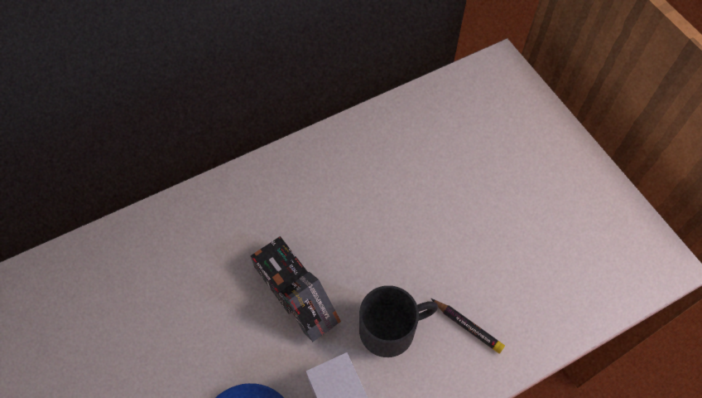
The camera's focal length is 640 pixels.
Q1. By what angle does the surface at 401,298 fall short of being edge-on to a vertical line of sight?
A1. 0°

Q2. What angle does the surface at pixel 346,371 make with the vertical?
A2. 90°

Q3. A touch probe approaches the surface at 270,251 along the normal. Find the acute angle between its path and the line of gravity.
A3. 0°

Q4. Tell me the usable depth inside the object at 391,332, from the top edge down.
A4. 3 inches

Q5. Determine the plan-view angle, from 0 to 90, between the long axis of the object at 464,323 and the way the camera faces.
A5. 51°

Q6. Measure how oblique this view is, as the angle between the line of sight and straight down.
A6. 28°

